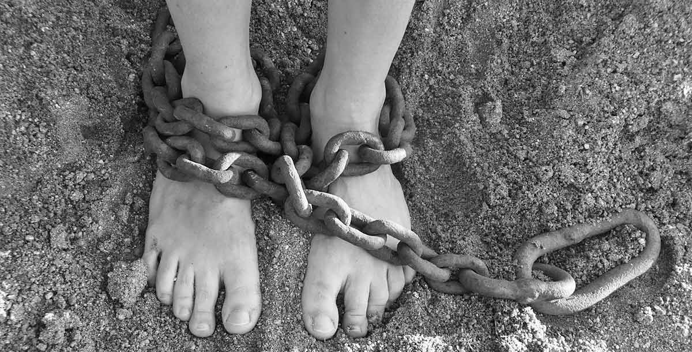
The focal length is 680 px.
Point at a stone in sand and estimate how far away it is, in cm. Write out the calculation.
Location: (127, 281)
Edges: (119, 300), (137, 259)
Size in pixels = √((137 − 119)² + (300 − 259)²) = 45 px
True size ≈ 4.0 cm
Distance from the camera = focal length × true size ÷ size in pixels = 680 × 4.0 ÷ 45 = 60.4 cm
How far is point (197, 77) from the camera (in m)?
0.59
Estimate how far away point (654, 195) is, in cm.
65.6
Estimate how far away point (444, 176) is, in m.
0.69
